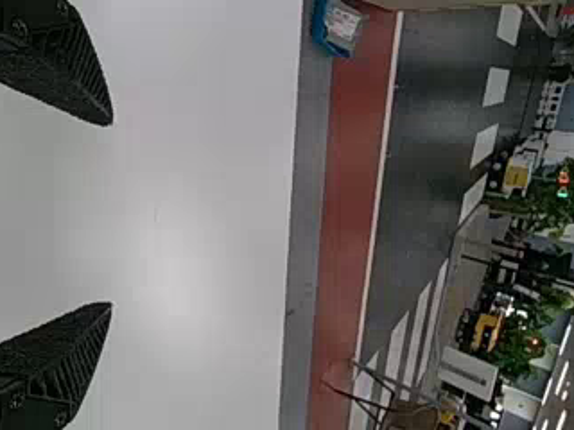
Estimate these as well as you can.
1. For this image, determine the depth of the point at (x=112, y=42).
around 0.27 metres
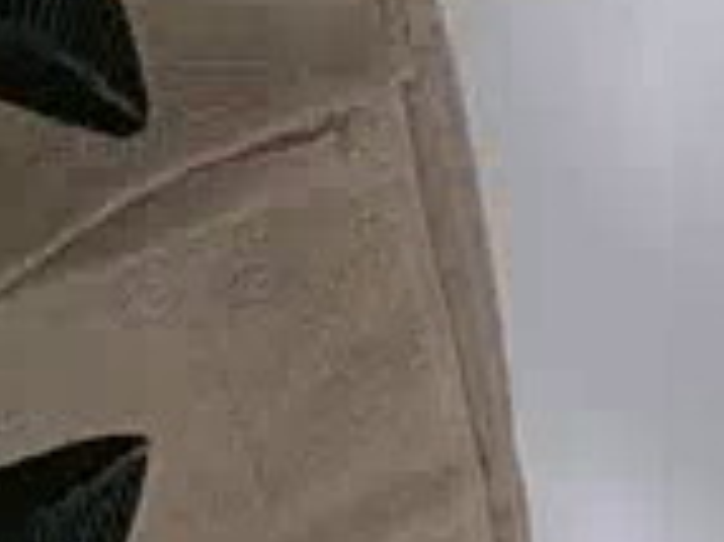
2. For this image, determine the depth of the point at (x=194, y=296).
around 0.32 metres
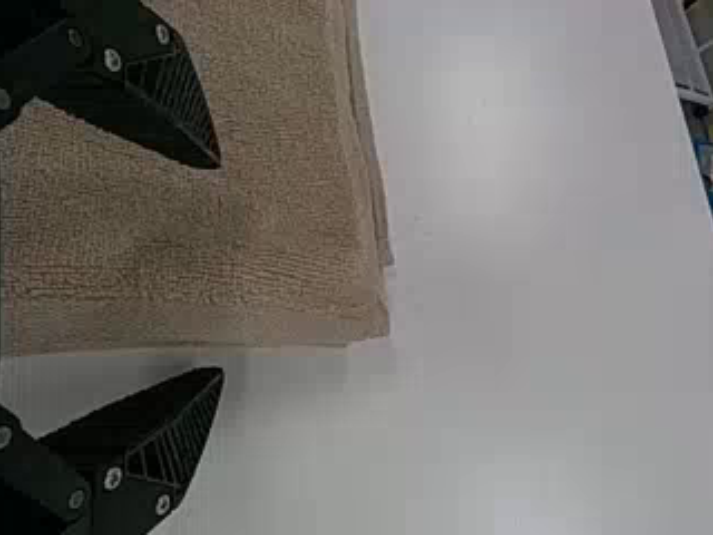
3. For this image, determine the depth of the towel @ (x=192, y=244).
around 0.19 metres
